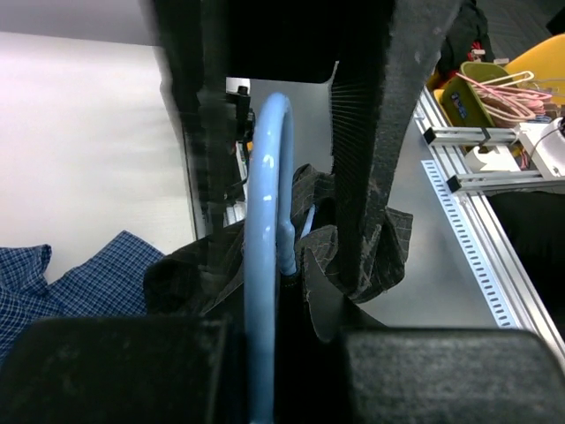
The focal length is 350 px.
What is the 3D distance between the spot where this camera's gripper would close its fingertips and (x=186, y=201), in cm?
40.6

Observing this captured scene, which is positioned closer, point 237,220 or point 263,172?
point 263,172

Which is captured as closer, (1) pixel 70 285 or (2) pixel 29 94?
(1) pixel 70 285

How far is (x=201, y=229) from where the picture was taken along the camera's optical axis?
20.01 inches

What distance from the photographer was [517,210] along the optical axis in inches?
29.35

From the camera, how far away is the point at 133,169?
0.52 meters

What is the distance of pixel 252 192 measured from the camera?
7.1 centimetres

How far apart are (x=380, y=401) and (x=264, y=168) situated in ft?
0.16

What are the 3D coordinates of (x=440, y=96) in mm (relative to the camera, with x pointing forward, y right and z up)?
(1490, 670, 504)

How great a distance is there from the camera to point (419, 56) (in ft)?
0.24

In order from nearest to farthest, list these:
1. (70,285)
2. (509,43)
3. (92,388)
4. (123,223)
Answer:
(92,388)
(70,285)
(123,223)
(509,43)

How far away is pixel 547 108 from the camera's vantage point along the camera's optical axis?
4.455ft

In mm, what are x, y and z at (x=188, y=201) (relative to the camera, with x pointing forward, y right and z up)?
(524, -150, 16)

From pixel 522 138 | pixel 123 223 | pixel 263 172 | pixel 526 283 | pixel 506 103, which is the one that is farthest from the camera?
pixel 506 103

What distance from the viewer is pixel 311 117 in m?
0.69

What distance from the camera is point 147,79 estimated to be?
614 millimetres

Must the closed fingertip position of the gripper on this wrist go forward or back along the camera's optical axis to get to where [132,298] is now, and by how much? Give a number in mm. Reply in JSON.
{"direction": "forward", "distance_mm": 277}

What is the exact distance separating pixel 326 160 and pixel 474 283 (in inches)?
13.59

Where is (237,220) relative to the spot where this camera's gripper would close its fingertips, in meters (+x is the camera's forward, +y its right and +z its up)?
(0.379, -0.077, 0.007)

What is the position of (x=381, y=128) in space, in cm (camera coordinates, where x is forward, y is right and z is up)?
(8.1, 2.2, 2.0)

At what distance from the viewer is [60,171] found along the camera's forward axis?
485 millimetres

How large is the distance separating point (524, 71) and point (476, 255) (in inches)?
47.82

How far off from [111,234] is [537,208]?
859mm

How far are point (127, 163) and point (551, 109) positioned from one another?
1.57 meters

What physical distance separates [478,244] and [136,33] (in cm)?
78.3

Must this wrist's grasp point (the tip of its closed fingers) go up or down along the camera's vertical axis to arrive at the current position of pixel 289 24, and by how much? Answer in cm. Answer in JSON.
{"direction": "up", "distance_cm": 8.1}

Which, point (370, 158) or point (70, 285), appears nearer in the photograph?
point (370, 158)
